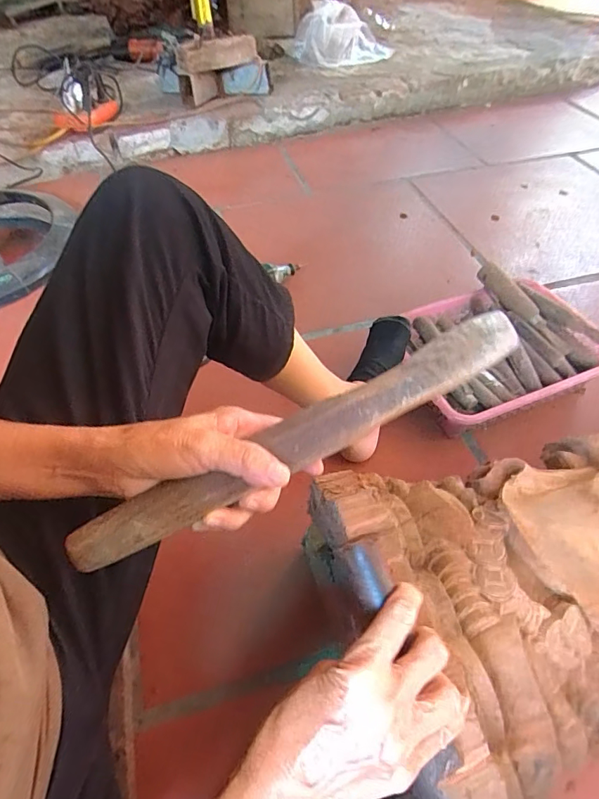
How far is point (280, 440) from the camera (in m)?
0.303
